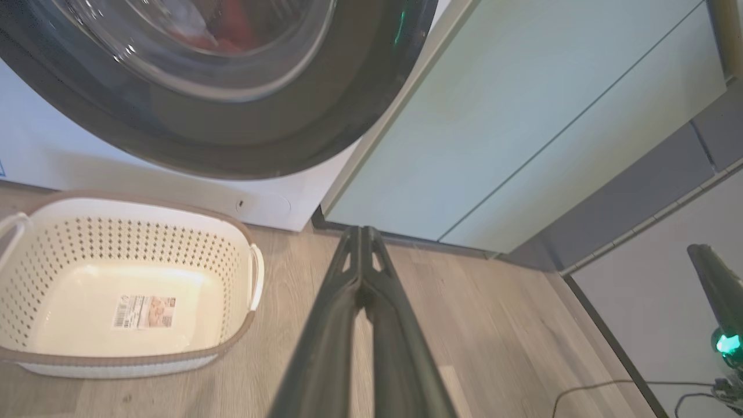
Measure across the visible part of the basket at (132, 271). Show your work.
Physical size ≈ 24.8 cm
Opposite edges: (132, 197), (132, 377)
Size in pixels = 377 - 197 = 180 px
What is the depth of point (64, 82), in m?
0.336
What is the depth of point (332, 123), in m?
0.441
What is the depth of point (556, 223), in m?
1.057
